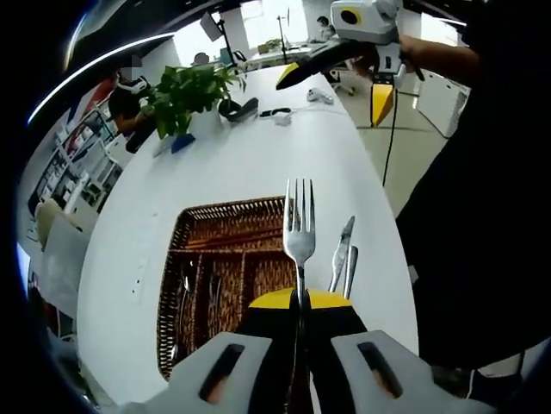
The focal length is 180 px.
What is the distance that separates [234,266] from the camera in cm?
30.3

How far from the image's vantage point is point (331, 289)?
26.6 cm

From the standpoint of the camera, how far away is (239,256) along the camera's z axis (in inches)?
11.20

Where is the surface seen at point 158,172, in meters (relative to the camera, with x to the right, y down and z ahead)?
(-0.514, -0.154, 0.552)

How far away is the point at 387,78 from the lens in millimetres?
127

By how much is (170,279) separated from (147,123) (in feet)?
4.28

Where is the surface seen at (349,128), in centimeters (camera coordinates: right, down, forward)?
(18.0, -25.7, 50.3)

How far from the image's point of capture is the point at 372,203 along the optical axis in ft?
1.13

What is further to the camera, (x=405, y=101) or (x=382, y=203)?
(x=405, y=101)

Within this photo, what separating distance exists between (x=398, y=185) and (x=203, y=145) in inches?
52.56

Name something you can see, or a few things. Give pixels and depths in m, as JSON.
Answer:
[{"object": "fork", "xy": [299, 231], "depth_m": 0.134}]

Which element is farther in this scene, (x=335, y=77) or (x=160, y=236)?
(x=335, y=77)

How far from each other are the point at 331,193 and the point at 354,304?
223 mm

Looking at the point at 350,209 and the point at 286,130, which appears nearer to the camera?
the point at 350,209

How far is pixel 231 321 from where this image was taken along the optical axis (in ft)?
0.82

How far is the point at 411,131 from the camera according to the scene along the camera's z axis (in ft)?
5.30

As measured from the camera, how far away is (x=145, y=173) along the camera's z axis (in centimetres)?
57.6

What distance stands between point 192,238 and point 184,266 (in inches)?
2.84
